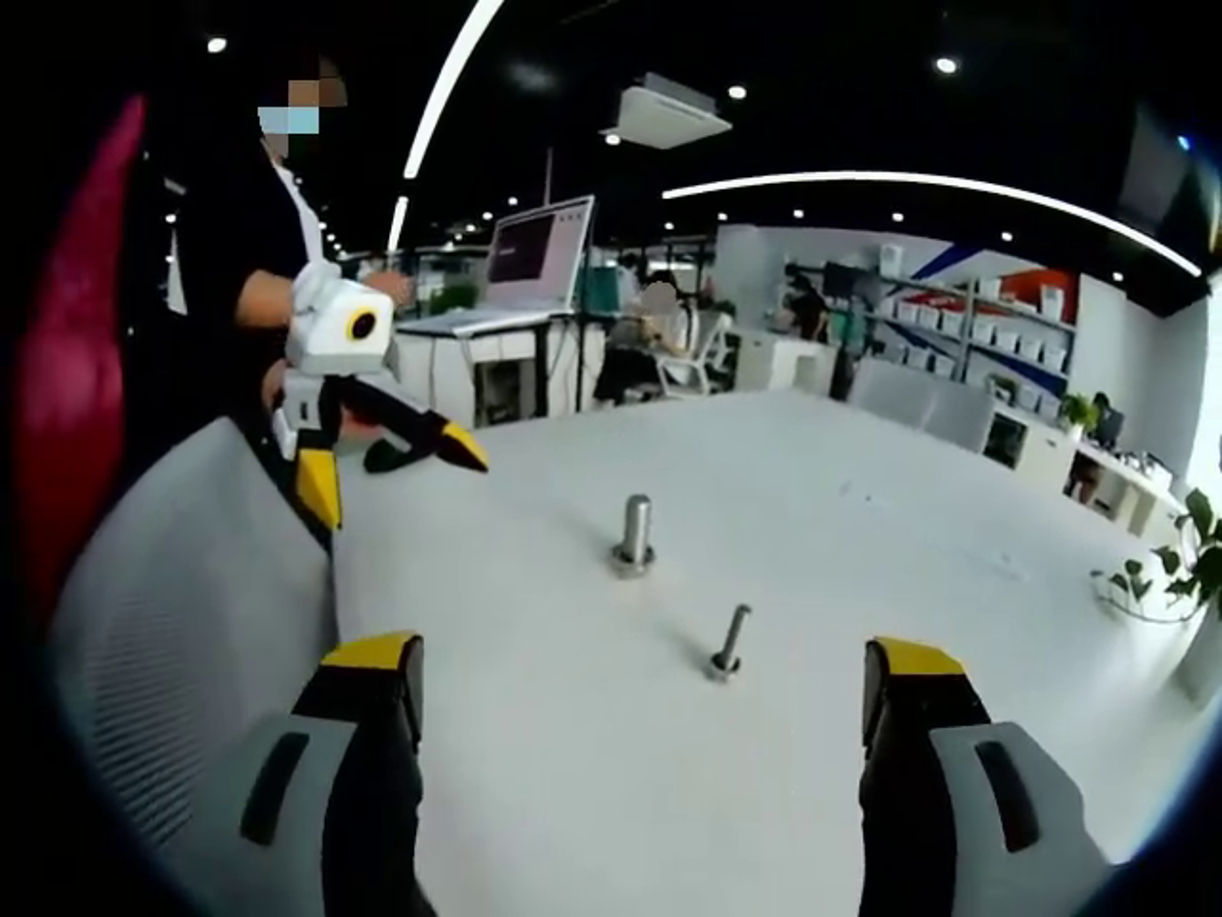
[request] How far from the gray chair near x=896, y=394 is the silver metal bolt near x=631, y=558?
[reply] 97.5 cm
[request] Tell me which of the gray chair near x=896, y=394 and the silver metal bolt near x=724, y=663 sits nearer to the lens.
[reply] the silver metal bolt
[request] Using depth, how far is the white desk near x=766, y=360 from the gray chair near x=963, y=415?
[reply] 250.7 cm
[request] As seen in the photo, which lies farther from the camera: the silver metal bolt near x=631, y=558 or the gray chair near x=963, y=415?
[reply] the gray chair
